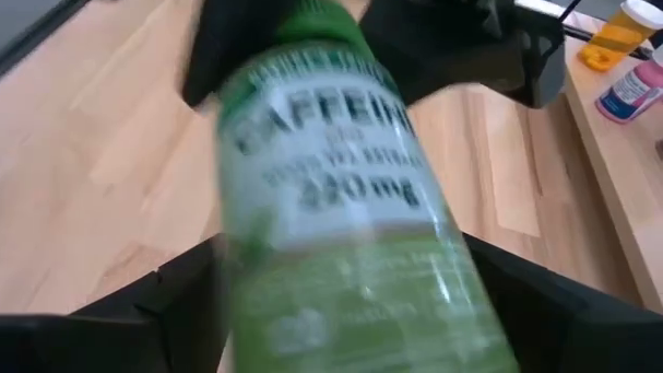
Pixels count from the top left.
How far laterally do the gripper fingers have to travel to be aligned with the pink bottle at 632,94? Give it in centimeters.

29 centimeters to the right or so.

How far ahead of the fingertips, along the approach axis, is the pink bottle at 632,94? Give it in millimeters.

Around 242 millimeters forward.

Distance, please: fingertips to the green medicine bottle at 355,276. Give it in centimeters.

approx 6 centimeters

